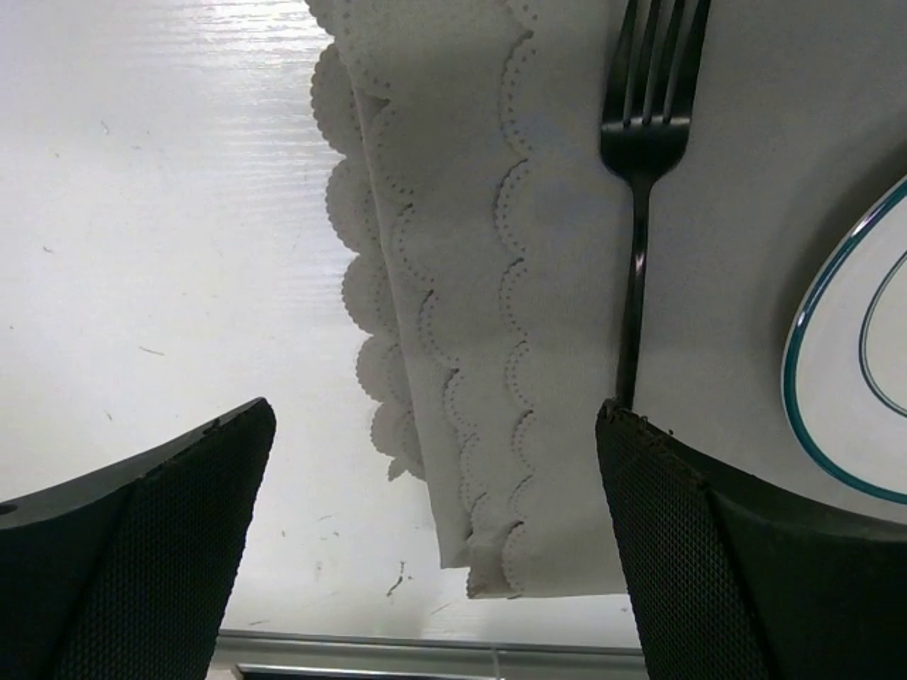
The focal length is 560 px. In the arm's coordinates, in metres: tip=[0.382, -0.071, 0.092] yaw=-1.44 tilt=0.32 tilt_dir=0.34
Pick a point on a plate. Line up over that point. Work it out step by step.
Plate: pixel (845, 353)
Where the gripper would land: (450, 297)
Error right in the image ≈ 0.148 m
Error up in the image ≈ -0.019 m
Image right, in the arm's axes = (cos(yaw), sin(yaw)) = (cos(-1.44), sin(-1.44)) = (0.130, -0.991)
Image up, in the arm's axes = (-sin(yaw), cos(yaw)) = (0.991, 0.130)
Move = error right * image right + error up * image up = 0.148 * (0.130, -0.991) + (-0.019) * (0.991, 0.130) = (0.000, -0.149) m
Target = tip + move = (0.382, -0.071) + (0.000, -0.149) = (0.382, -0.220) m
Distance to move = sqrt(0.000^2 + (-0.149)^2) = 0.149 m
Lined up already (within 0.02 m)? 0.149 >= 0.02, so no
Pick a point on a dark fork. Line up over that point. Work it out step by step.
Dark fork: pixel (646, 112)
Where the gripper would land: (450, 297)
Error right in the image ≈ 0.059 m
Error up in the image ≈ 0.064 m
Image right, in the arm's axes = (cos(yaw), sin(yaw)) = (cos(-1.44), sin(-1.44)) = (0.130, -0.991)
Image up, in the arm's axes = (-sin(yaw), cos(yaw)) = (0.991, 0.130)
Move = error right * image right + error up * image up = 0.059 * (0.130, -0.991) + 0.064 * (0.991, 0.130) = (0.071, -0.050) m
Target = tip + move = (0.382, -0.071) + (0.071, -0.050) = (0.453, -0.121) m
Distance to move = sqrt(0.071^2 + (-0.050)^2) = 0.087 m
Lined up already (within 0.02 m)? 0.087 >= 0.02, so no
